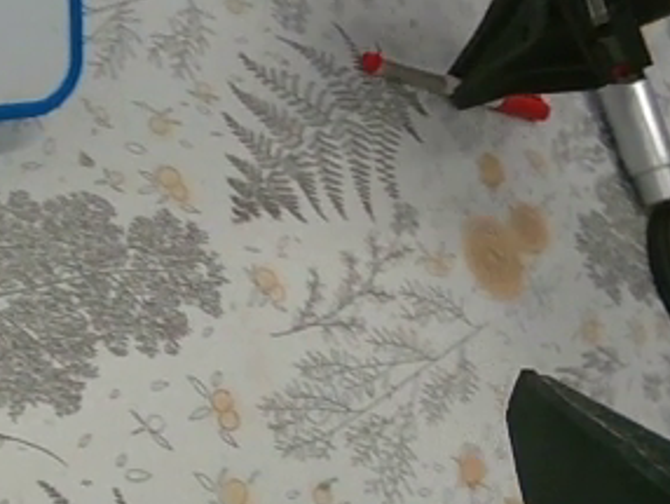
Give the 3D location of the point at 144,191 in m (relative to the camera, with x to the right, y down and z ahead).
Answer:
(-0.078, -0.025, 0.371)

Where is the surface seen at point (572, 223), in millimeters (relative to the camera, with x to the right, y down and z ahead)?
(139, -16, 555)

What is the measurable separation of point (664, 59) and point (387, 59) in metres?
0.301

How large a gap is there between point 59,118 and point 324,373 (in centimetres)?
15.3

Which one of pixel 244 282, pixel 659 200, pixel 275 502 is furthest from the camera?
pixel 659 200

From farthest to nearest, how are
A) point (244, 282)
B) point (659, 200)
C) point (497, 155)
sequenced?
1. point (659, 200)
2. point (497, 155)
3. point (244, 282)

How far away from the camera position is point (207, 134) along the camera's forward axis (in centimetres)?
40.3

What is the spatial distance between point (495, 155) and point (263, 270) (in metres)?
0.192

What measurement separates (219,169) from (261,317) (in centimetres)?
6.8

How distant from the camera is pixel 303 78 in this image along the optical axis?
45.4 cm

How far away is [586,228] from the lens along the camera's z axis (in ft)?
1.845

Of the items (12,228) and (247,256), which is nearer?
(12,228)

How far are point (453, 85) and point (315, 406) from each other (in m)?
0.211

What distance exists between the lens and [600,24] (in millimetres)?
414

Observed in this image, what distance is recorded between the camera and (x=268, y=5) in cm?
45.7

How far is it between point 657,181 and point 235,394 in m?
0.348

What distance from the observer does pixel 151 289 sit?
356 millimetres

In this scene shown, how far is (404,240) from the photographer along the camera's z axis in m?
0.458

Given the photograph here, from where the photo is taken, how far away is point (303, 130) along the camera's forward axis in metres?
0.441

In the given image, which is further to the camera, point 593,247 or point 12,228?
point 593,247

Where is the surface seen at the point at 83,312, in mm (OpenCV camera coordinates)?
(-93, 23, 334)

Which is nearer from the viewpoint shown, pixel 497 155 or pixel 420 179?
pixel 420 179

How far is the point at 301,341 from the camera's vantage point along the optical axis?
39.4 cm
